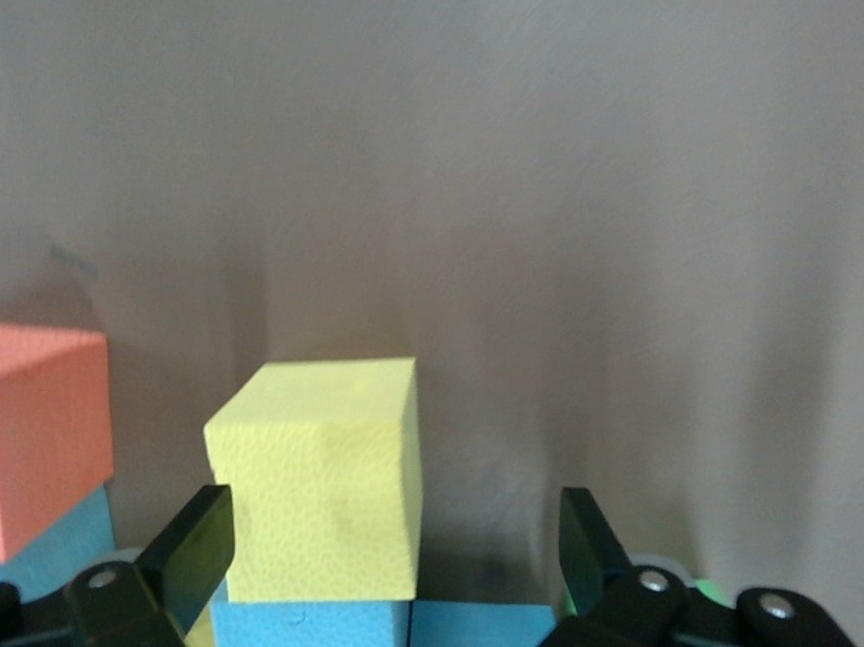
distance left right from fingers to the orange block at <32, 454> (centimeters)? left by 12.4 centimeters
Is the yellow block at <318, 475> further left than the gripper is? yes
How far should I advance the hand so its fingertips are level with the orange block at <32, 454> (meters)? 0.021 meters
